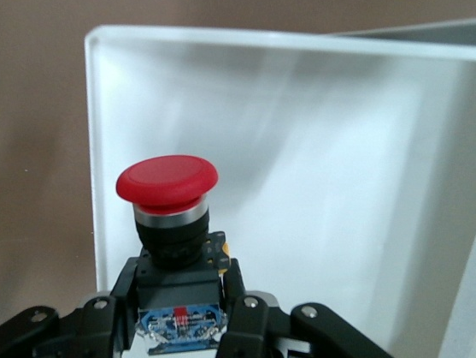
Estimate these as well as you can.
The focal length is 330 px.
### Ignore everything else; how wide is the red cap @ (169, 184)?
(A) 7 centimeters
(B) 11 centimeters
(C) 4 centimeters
C

